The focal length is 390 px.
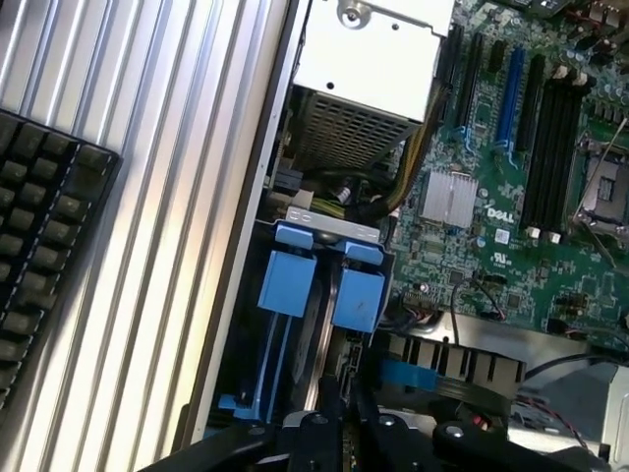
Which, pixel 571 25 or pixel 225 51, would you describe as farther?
pixel 571 25

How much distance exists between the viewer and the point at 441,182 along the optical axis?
31.9 cm

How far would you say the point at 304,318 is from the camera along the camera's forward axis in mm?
199

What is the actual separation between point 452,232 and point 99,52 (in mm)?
325

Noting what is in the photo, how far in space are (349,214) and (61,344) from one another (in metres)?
0.246

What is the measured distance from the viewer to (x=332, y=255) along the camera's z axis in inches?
7.35

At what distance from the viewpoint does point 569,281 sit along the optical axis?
345 millimetres

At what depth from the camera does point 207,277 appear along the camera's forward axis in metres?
0.319

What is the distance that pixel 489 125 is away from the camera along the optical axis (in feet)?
1.116

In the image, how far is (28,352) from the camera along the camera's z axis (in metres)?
0.275

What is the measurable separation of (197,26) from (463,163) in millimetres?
257

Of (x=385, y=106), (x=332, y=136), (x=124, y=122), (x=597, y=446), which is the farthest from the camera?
(x=124, y=122)

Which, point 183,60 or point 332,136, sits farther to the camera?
point 183,60

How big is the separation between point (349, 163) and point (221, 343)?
0.496ft

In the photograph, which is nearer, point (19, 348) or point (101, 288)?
point (19, 348)

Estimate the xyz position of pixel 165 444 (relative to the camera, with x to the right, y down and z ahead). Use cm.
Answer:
(-12.0, 16.6, 31.0)

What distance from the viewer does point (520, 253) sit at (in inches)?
13.32

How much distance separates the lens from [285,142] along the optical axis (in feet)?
0.629

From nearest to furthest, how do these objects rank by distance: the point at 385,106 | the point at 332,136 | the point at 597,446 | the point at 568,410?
the point at 385,106
the point at 332,136
the point at 597,446
the point at 568,410

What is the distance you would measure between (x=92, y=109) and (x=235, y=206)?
0.137 meters

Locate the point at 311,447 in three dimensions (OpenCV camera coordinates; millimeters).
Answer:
(-1, 50, 93)

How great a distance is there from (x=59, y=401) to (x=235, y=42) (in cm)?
32.5

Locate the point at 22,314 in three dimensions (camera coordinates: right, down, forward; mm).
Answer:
(-202, 51, 264)
